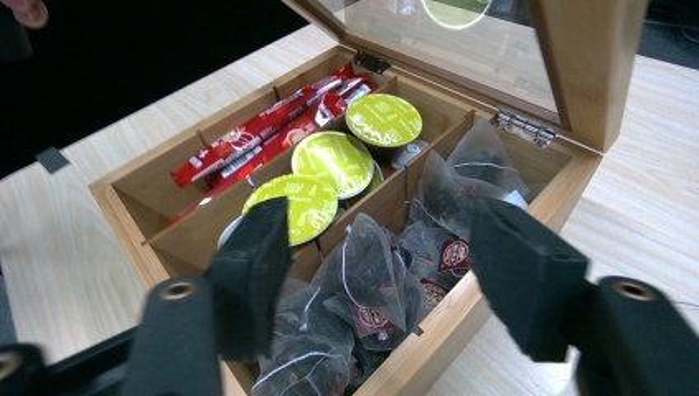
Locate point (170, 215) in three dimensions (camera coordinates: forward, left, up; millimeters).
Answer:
(280, 140, -14)

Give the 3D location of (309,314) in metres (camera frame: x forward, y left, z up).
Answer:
(0.170, 0.019, -0.055)

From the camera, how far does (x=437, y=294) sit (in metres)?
0.192

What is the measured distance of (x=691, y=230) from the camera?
248 mm

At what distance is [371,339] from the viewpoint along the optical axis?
0.557 feet

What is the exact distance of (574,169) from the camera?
197 millimetres

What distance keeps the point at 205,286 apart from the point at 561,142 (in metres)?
0.215

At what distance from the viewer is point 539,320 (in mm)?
72

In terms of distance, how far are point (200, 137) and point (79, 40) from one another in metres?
0.696

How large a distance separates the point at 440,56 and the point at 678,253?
206 mm

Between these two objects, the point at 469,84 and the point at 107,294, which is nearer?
the point at 469,84

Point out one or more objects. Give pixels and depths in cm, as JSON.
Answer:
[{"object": "tea bags", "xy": [371, 273], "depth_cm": 16.8}, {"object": "pods", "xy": [330, 162], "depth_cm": 23.0}]

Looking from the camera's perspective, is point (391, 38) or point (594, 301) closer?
point (594, 301)

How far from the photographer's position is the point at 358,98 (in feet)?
0.892

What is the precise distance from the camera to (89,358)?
2.35 inches

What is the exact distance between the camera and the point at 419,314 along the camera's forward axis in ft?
0.565

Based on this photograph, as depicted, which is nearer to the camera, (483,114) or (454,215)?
(454,215)

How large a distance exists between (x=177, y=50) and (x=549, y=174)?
89.2 centimetres
